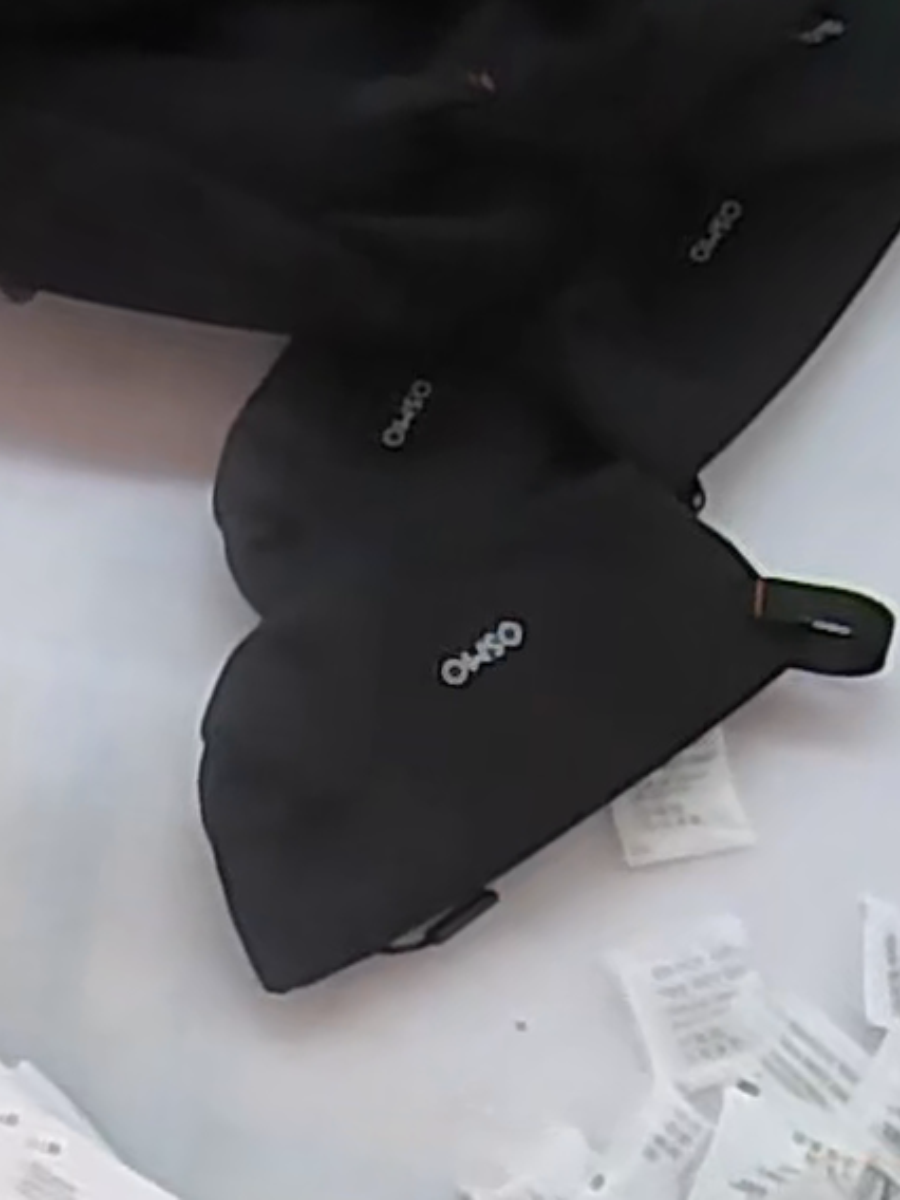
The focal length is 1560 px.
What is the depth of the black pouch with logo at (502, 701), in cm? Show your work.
Edges: (252, 968), (887, 608)
Physical size ≈ 21.3 cm
Apparent size = √((887 - 252)² + (968 - 608)²) = 730 px
Distance = focal length · physical size / apparent size = 1560 · 21.3 / 730 = 45.5 cm
